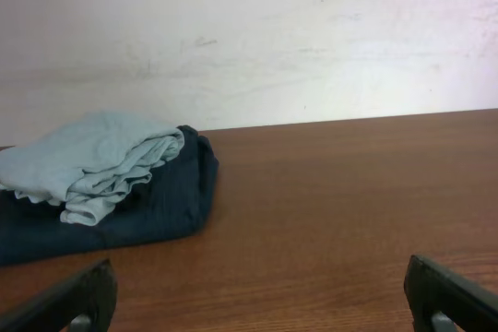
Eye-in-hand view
Which way must you shift to be aligned with the dark cloth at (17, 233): left or right?
a: right
b: left

b

Robot, how far forward along the gripper's pointing direction is the grey garment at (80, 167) from your fingertips?
a: 23 inches
b: 14 inches
c: 9 inches
d: 5 inches

c

Align with the grey garment: left or right?
a: left
b: right

a

Given the gripper's current pointing direction, how far ahead of the fingertips is the dark cloth?
a: 7 inches
b: 14 inches

a

